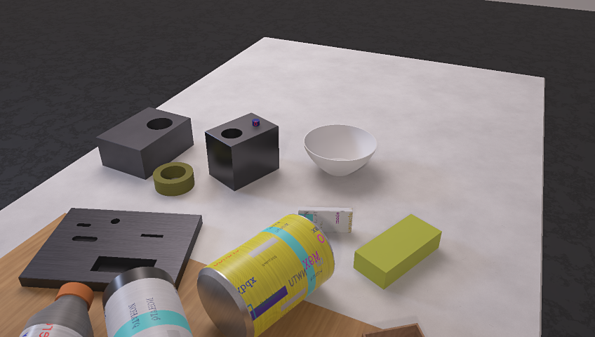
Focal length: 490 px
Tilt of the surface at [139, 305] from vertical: 86°
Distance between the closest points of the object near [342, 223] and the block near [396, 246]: 3.9 centimetres
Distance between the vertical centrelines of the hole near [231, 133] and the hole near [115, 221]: 16.4 centimetres
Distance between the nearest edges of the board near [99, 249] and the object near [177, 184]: 4.9 centimetres
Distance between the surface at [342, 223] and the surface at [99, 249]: 26.0 centimetres
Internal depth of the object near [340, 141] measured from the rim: 3.9 centimetres
